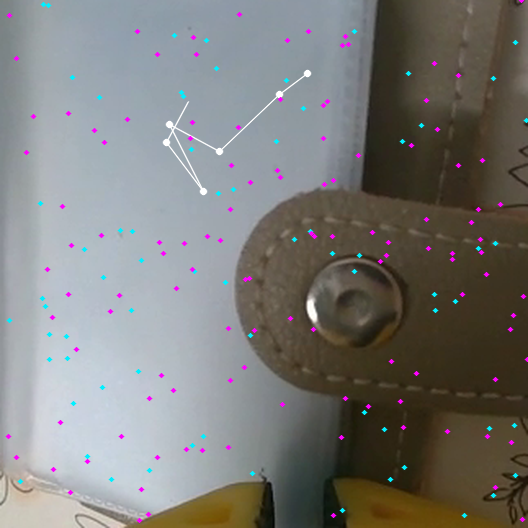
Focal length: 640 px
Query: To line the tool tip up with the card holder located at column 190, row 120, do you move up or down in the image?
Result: Looks like up.
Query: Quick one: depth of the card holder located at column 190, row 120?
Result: It's roughly 3.2 inches from the lens.
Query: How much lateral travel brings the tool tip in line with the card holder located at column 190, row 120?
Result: Close to 0.6 inches to the left.
